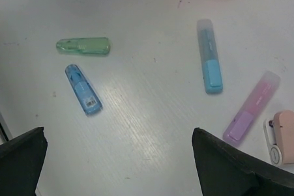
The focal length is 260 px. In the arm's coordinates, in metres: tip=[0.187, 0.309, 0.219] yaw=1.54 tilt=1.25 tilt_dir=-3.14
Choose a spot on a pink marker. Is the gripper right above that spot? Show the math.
Pink marker: pixel (252, 106)
Spot straight below the gripper: (140, 173)
Offset right in the picture ≈ 0.150 m
Offset up in the picture ≈ 0.084 m
Picture right, in the arm's axes = (cos(yaw), sin(yaw)) = (cos(1.54), sin(1.54)) = (0.031, 1.000)
Picture up, in the arm's axes = (-sin(yaw), cos(yaw)) = (-1.000, 0.031)
Move = offset right × picture right + offset up × picture up = 0.150 × (0.031, 1.000) + 0.084 × (-1.000, 0.031) = (-0.079, 0.153) m
Target = tip + move = (0.187, 0.309) + (-0.079, 0.153) = (0.108, 0.462) m
Distance to move = √((-0.079)² + 0.153²) = 0.172 m
Lined up (within 0.02 m)? 0.172 ≥ 0.02, so no
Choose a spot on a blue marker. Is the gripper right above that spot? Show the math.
Blue marker: pixel (209, 64)
Spot straight below the gripper: (140, 173)
Offset right in the picture ≈ 0.101 m
Offset up in the picture ≈ 0.146 m
Picture right, in the arm's axes = (cos(yaw), sin(yaw)) = (cos(1.54), sin(1.54)) = (0.031, 1.000)
Picture up, in the arm's axes = (-sin(yaw), cos(yaw)) = (-1.000, 0.031)
Move = offset right × picture right + offset up × picture up = 0.101 × (0.031, 1.000) + 0.146 × (-1.000, 0.031) = (-0.143, 0.106) m
Target = tip + move = (0.187, 0.309) + (-0.143, 0.106) = (0.044, 0.415) m
Distance to move = √((-0.143)² + 0.106²) = 0.178 m
Lined up (within 0.02 m)? 0.178 ≥ 0.02, so no
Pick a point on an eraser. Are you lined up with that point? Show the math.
Eraser: pixel (287, 137)
Spot straight below the gripper: (140, 173)
Offset right in the picture ≈ 0.176 m
Offset up in the picture ≈ 0.035 m
Picture right, in the arm's axes = (cos(yaw), sin(yaw)) = (cos(1.54), sin(1.54)) = (0.031, 1.000)
Picture up, in the arm's axes = (-sin(yaw), cos(yaw)) = (-1.000, 0.031)
Move = offset right × picture right + offset up × picture up = 0.176 × (0.031, 1.000) + 0.035 × (-1.000, 0.031) = (-0.030, 0.177) m
Target = tip + move = (0.187, 0.309) + (-0.030, 0.177) = (0.157, 0.486) m
Distance to move = √((-0.030)² + 0.177²) = 0.180 m
Lined up (within 0.02 m)? 0.180 ≥ 0.02, so no
